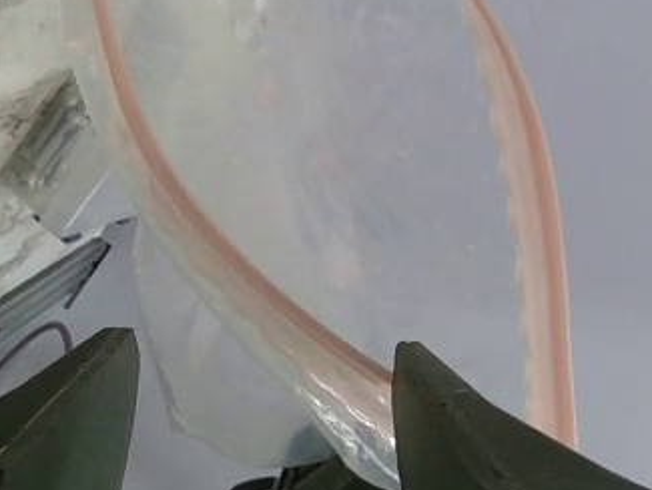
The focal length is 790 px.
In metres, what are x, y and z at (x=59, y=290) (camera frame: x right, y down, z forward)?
(-0.267, 0.045, 0.772)

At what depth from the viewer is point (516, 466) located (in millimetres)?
83

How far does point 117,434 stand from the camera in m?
0.122

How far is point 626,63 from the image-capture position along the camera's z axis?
0.712m

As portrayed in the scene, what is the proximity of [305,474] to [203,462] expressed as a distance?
604mm

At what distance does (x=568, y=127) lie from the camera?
73.2 centimetres

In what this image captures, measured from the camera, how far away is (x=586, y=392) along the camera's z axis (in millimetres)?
793

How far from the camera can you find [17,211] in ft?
1.549

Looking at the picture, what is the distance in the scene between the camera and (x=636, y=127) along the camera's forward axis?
725mm

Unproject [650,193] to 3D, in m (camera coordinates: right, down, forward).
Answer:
(0.299, -0.047, 0.737)

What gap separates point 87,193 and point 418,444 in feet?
1.070

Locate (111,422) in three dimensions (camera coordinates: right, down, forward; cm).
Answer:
(-3.3, 2.7, 11.9)

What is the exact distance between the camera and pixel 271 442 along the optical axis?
0.257m

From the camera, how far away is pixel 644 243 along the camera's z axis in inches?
29.48
